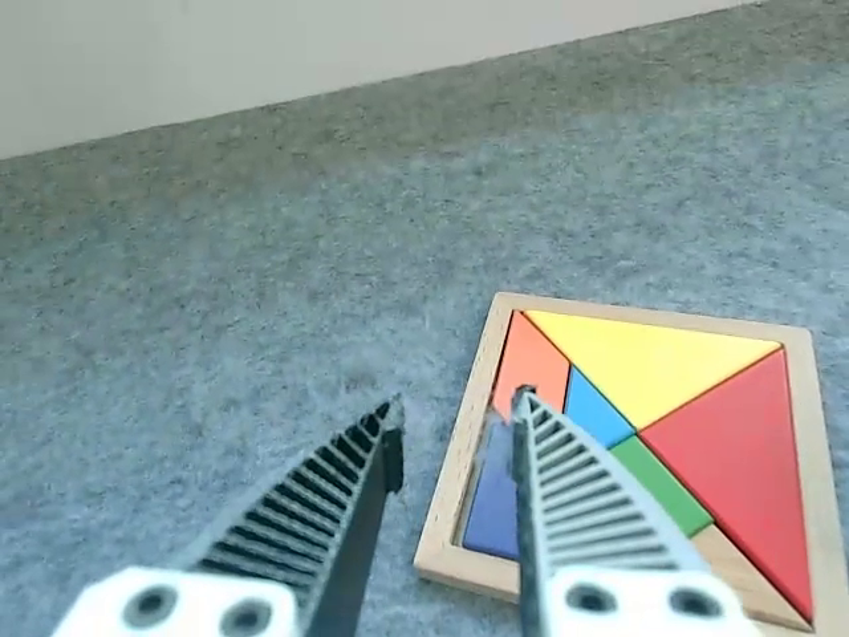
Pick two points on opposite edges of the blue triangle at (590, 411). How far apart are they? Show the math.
Actual span ≈ 2.6 cm
Endpoints: (568, 388), (619, 441)
Span in the image = √((619 − 568)² + (441 − 388)²) = 74 px
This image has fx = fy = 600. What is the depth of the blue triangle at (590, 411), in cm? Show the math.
Depth = focal length × actual span ÷ span in the image = 600 × 2.6 ÷ 74 = 21.1 cm
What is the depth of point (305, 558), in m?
0.086
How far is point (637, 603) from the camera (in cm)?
7.2
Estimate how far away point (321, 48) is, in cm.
40.8
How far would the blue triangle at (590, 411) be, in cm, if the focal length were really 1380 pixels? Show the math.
Depth = focal length × actual span ÷ span in the image = 1380 × 2.6 ÷ 74 = 48.5 cm
